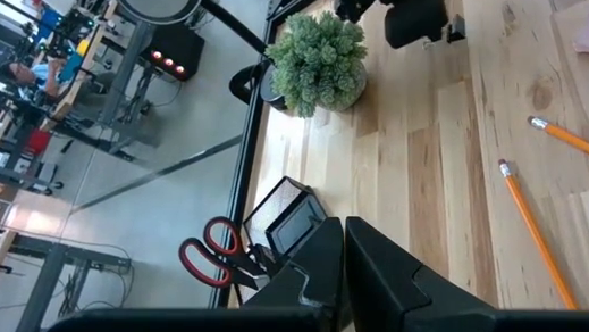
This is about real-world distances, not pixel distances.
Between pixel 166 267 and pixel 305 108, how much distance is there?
2.306 metres

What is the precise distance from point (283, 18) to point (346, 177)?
1.580 ft

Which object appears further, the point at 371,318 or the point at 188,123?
the point at 188,123

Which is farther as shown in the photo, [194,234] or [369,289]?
[194,234]

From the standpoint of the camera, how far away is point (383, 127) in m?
0.498

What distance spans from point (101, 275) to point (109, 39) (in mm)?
2167

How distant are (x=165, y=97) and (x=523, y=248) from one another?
3.979 meters

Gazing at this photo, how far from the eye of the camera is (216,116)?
2902 millimetres

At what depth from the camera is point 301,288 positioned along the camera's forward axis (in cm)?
6.4

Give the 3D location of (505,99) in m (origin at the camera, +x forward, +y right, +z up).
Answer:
(0.386, 0.229, 0.072)

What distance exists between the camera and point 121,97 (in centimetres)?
339.4

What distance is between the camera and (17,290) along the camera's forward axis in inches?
106.58

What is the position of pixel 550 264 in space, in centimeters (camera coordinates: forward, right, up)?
(29.5, 21.7, -8.3)

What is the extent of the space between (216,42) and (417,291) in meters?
3.743

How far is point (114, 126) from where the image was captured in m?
3.386

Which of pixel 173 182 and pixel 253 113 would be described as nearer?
pixel 253 113

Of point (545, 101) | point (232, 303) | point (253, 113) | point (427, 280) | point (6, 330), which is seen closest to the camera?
point (427, 280)

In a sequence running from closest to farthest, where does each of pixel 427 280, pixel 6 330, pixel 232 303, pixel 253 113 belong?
pixel 427 280, pixel 232 303, pixel 253 113, pixel 6 330

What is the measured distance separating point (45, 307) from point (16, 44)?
8.194 ft

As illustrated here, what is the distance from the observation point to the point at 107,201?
12.661 feet

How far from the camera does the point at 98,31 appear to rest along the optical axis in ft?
10.580

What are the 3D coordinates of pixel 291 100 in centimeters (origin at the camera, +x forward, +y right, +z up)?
(51.3, -0.4, 9.0)

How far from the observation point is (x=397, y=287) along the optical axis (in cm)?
6.3
